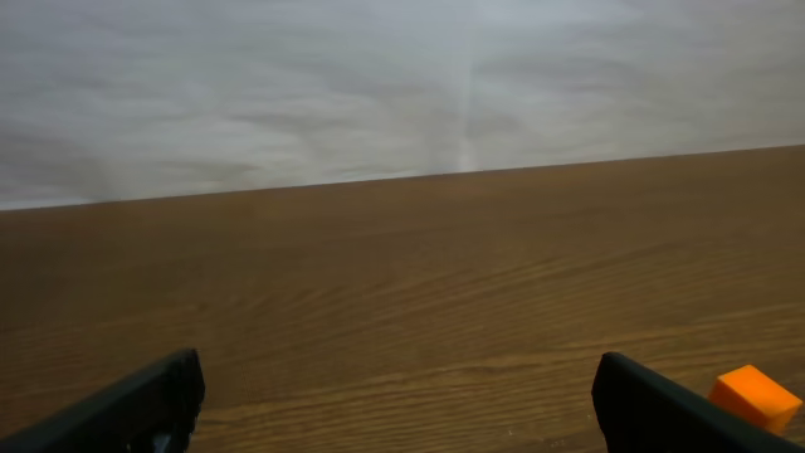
[INFO] the small orange cube forward offset from the fingertips along the approach axis: 10 centimetres
[INFO] gripper lateral delta to the small orange cube: right 19 centimetres
